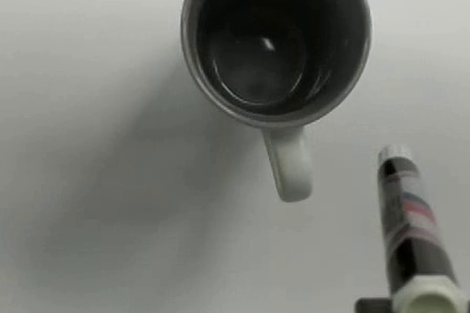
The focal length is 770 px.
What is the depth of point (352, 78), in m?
0.346
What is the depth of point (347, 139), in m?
0.478
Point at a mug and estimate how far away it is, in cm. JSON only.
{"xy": [273, 32], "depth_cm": 45.7}
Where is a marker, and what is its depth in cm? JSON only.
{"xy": [428, 296], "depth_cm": 16.1}
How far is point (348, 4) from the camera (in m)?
0.358
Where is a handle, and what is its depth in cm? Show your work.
Position in the image: (288, 154)
Opposite edges: (282, 129), (299, 200)
Span in pixels = √((299 − 282)² + (200 − 129)²) = 73 px
Actual span ≈ 3.7 cm
Depth = focal length × actual span ÷ span in pixels = 770 × 3.7 ÷ 73 = 39.0 cm
